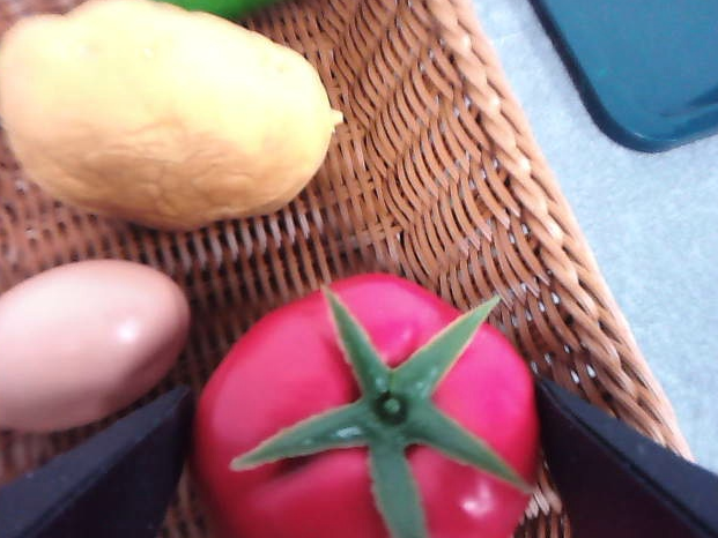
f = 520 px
Operator: Locate a glossy red tomato and estimate the distance from the camera (centimetres).
Robot: <278, 375>, 10.6 cm
Operator: Please verify whether the lens is less than 9 cm from the wicker basket at <473, 201>.
Robot: no
Operator: At which pixel can you see the yellow-orange fruit, and how far away, in centimetres?
Robot: <162, 109>, 13.9 cm
Operator: Along the viewing direction, how far away is the spot at pixel <435, 69> in centimetres?
Robot: 16.3 cm
